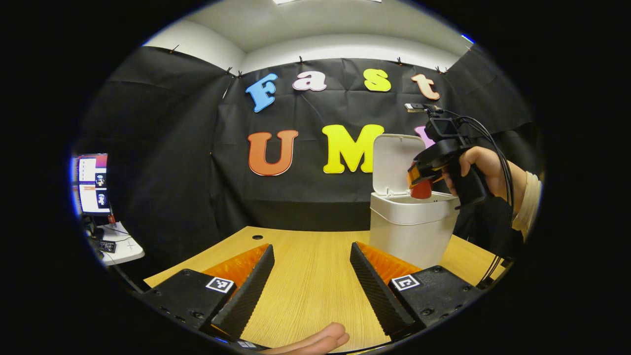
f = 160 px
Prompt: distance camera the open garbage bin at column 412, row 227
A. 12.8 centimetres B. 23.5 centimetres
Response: B. 23.5 centimetres

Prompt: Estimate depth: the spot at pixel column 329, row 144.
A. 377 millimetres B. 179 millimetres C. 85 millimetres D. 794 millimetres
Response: D. 794 millimetres

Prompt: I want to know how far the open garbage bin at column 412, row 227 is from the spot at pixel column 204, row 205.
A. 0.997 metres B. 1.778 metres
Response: A. 0.997 metres

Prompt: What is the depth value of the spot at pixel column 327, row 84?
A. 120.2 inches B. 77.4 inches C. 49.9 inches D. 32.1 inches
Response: D. 32.1 inches

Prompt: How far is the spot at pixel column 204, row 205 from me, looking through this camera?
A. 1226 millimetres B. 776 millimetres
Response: B. 776 millimetres

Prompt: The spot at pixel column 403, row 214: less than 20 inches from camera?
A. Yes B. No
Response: A. Yes

